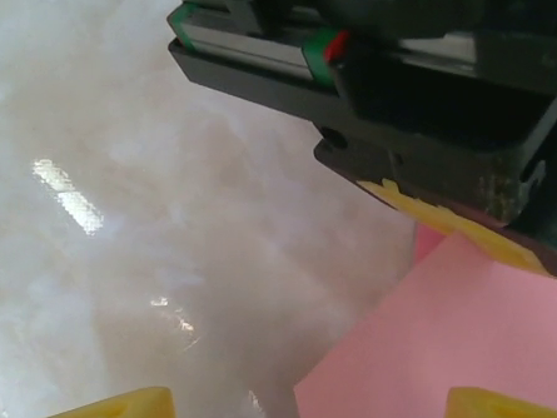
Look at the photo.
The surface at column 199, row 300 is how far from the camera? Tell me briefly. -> Maybe 15.3 cm.
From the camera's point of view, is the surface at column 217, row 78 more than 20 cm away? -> nope
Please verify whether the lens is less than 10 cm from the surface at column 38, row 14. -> nope
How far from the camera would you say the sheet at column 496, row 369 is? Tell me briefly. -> Approximately 15.9 cm.
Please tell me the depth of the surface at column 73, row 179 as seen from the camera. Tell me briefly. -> Roughly 15.8 cm from the viewpoint.
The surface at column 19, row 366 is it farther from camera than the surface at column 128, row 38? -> nope
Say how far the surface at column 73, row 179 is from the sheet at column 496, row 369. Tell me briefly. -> I get 15.1 cm.
